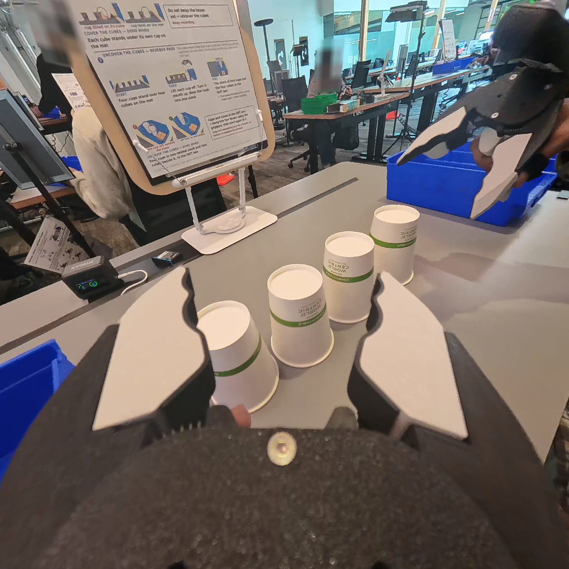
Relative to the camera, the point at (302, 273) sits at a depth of 11.2 inches.
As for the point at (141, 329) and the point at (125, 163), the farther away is the point at (125, 163).
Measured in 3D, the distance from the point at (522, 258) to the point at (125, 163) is 27.6 inches.
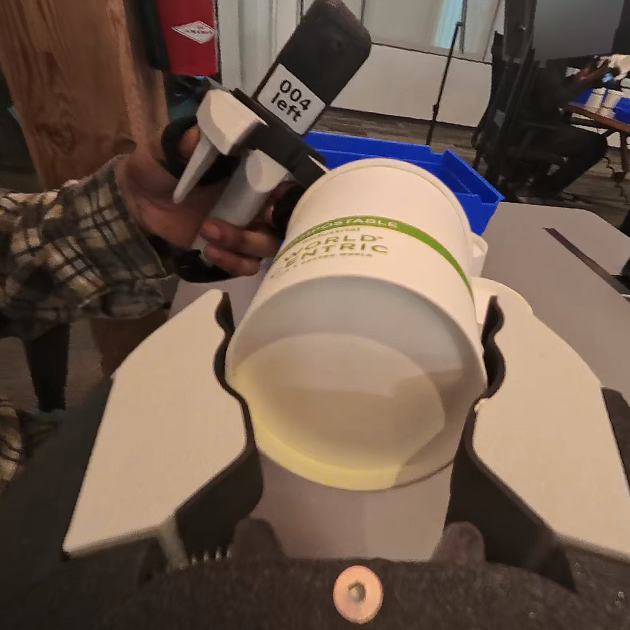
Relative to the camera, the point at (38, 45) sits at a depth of 24.0 inches.
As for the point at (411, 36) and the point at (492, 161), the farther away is the point at (411, 36).
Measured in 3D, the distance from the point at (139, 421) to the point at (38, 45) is 29.3 inches.
